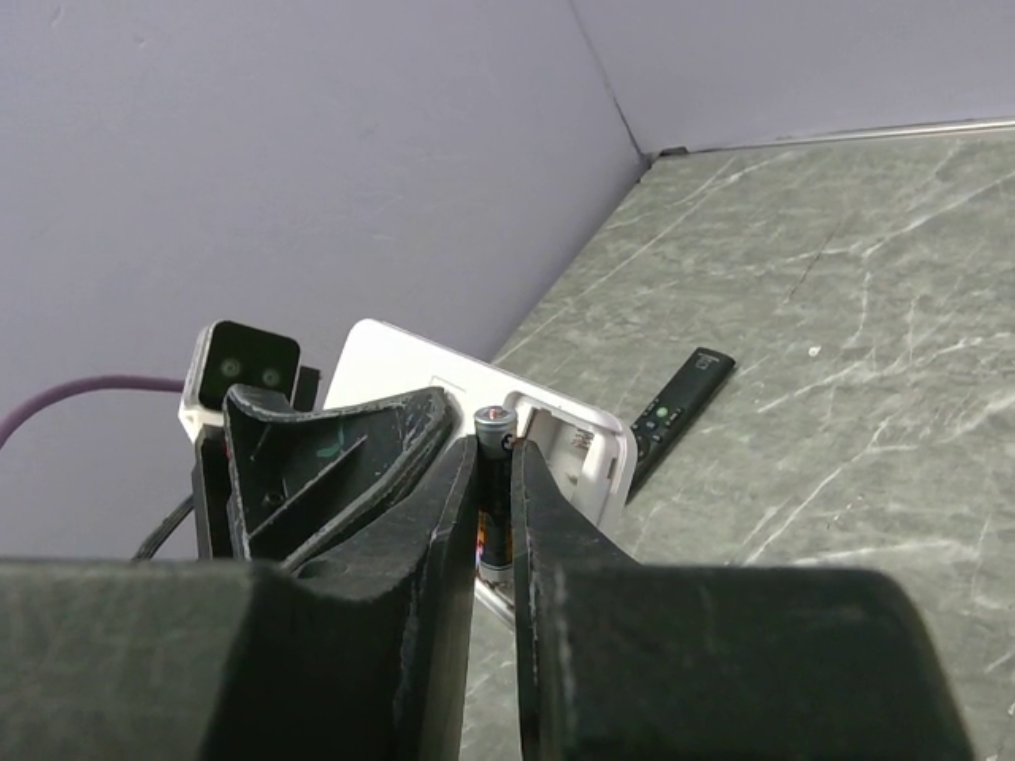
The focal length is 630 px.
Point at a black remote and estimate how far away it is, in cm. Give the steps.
Position in the image: (684, 397)
Edges: (650, 404), (684, 432)
Size in the image = √((684 − 650)² + (432 − 404)²) = 44 px
Physical size ≈ 3.6 cm
Depth = focal length × physical size ÷ size in the image = 630 × 3.6 ÷ 44 = 51.5 cm
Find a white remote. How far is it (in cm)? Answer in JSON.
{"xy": [581, 452], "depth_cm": 14.3}
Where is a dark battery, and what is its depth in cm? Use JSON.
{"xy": [495, 476], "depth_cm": 14.0}
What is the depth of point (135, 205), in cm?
48.7
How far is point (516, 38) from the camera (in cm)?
69.7
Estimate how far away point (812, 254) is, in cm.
56.1
